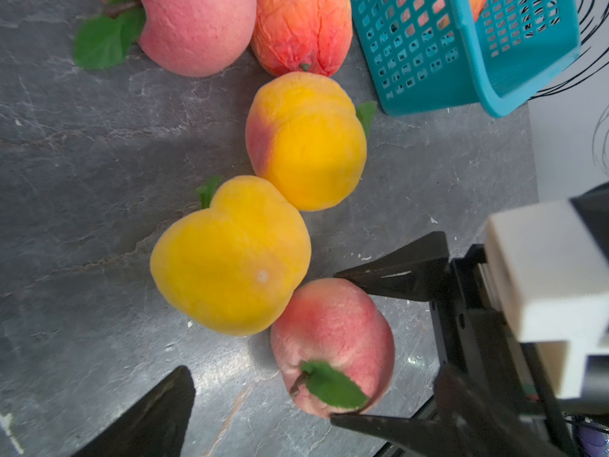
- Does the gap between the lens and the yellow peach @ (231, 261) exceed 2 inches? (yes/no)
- yes
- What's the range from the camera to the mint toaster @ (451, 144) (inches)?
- not found
